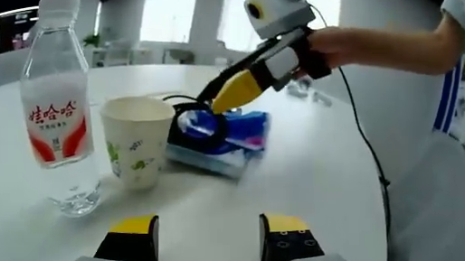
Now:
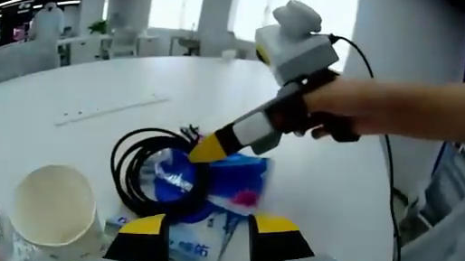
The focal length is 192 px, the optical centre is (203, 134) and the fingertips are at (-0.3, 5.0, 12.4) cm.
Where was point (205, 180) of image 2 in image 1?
[223, 128]
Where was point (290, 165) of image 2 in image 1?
[284, 133]
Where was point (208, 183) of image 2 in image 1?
[226, 129]
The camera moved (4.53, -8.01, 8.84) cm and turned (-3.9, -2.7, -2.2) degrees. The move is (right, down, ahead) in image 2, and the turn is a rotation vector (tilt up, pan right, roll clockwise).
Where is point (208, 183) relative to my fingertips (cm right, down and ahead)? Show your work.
Same point in image 1: (226, 129)
Lens distortion: small
Without the rotation = (226, 129) rotated by (3.9, 2.7, 2.2) degrees = (236, 117)
Disparity in y = 117 - 183 = -66 px
Pixels from centre = 117 - 134 = -17 px
Depth = (focal length * move down - pixels from centre * move ahead) / disparity = (192 * (-8.01) - (-17) * 8.84) / (-66) = (-1537.92 - (-150.28)) / (-66) = -1387.64 / (-66) = 21.0 cm
Right of the camera = (x - centre x) * depth / focal length = (208 - 203) * 21.0 / 192 = 0.5 cm
Down from the camera = (y - centre y) * depth / focal length = (183 - 134) * 21.0 / 192 = 5.4 cm
From the fingertips = (right, down, depth) - fingertips = (0.5, 5.4, 21.0) - (-0.3, 5.0, 12.4) = (0.8, 0.4, 8.6) cm
If I closed now, would that point be between the fingertips? no
